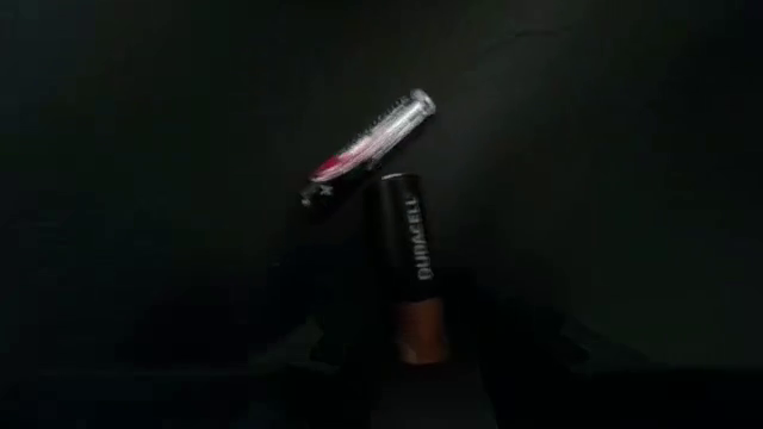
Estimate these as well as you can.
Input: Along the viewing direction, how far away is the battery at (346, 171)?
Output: Looks like 10.2 cm.
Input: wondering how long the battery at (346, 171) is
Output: That's around 4.4 cm.
